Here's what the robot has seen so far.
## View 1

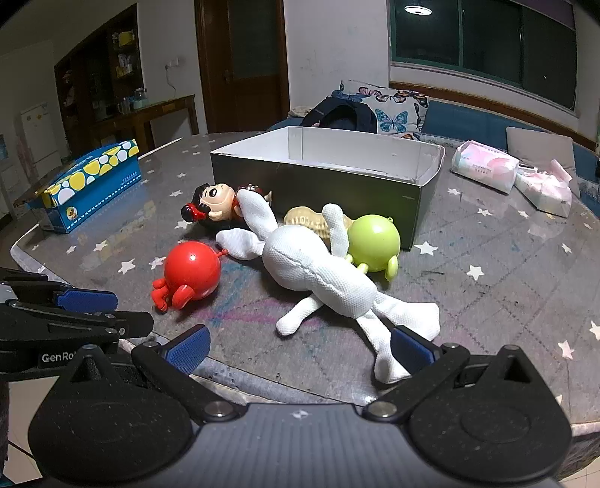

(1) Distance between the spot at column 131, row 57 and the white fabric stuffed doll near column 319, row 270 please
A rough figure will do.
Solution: It comes to 3549 mm.
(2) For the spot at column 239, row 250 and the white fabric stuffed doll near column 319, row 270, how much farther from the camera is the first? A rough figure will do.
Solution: 64 mm farther.
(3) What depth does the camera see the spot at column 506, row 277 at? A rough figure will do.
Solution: Close to 228 mm.
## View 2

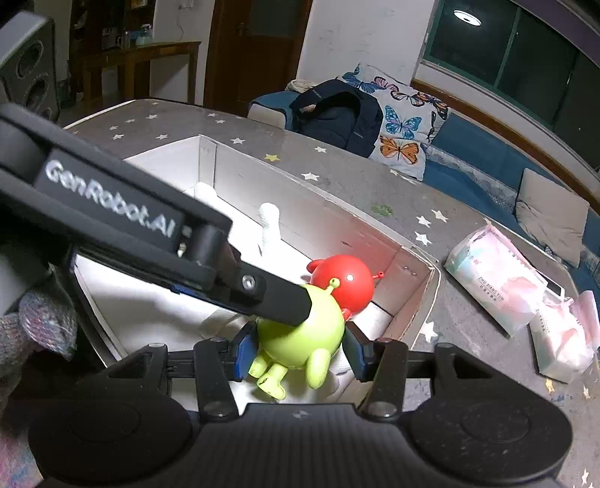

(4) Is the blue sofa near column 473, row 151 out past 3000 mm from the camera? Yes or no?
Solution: No.
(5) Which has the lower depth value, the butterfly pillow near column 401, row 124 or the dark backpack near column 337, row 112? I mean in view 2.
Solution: The dark backpack.
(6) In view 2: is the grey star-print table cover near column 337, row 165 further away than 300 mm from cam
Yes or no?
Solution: Yes.
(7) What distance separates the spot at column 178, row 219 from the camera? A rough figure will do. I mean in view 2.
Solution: About 74 mm.
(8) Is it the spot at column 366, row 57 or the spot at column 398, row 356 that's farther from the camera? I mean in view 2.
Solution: The spot at column 366, row 57 is further away.
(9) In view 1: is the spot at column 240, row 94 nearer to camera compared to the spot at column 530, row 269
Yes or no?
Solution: No.
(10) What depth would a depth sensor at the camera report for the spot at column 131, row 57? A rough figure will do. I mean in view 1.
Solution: 2086 mm from the camera.
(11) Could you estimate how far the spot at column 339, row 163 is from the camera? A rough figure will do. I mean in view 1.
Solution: Estimated at 456 mm.
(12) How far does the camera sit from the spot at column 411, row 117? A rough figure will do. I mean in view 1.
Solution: I'd say 1430 mm.
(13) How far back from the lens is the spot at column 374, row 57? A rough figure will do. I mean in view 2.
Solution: Approximately 1366 mm.
